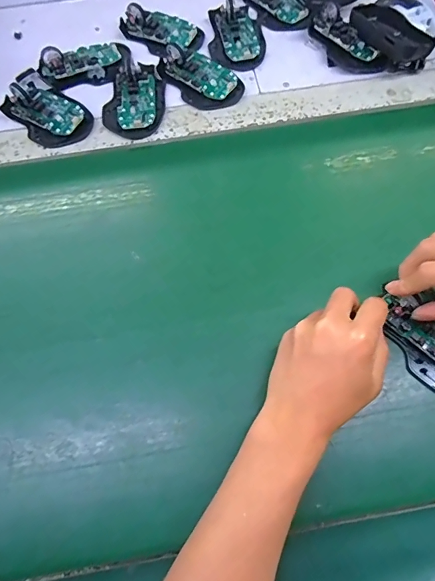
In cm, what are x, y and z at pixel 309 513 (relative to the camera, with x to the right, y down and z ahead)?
(7.0, 16.9, 30.0)

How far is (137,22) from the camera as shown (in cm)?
52.0

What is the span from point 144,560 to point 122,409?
0.112 meters

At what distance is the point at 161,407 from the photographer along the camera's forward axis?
13.50 inches

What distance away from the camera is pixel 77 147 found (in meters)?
0.460

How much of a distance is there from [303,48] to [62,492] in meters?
0.570

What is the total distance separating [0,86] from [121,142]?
199 mm

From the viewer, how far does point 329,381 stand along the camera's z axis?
272 millimetres

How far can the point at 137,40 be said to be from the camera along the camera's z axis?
527 millimetres

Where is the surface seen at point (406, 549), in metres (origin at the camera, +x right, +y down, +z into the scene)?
(0.141, 0.193, 0.293)

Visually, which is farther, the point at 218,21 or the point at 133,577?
the point at 218,21

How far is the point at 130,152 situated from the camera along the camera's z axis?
1.479ft

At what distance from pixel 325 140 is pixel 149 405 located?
338 mm

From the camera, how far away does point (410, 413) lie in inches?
12.82

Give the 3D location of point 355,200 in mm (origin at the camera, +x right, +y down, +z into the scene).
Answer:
(146, -95, 408)

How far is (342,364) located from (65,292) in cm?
26.5

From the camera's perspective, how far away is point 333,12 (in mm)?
484

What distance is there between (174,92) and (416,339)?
0.396 metres

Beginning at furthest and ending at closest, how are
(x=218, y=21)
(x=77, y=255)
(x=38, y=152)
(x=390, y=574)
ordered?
(x=218, y=21) > (x=38, y=152) > (x=77, y=255) > (x=390, y=574)

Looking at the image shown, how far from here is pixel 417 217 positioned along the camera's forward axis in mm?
409

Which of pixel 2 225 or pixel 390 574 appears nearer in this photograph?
pixel 390 574

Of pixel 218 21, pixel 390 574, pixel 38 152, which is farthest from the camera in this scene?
pixel 218 21
